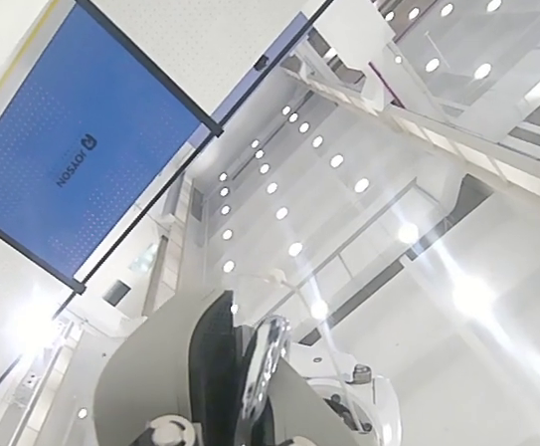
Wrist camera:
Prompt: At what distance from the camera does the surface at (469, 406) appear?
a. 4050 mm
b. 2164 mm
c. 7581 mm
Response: c.

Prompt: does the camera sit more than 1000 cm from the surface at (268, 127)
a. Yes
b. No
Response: a.

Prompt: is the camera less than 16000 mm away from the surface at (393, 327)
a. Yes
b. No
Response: a.

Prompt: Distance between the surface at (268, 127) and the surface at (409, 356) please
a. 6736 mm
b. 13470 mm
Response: a.

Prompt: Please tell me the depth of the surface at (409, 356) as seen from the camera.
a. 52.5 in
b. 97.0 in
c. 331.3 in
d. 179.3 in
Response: c.

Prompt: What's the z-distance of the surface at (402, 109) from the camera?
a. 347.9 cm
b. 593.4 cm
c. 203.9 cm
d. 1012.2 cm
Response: d.

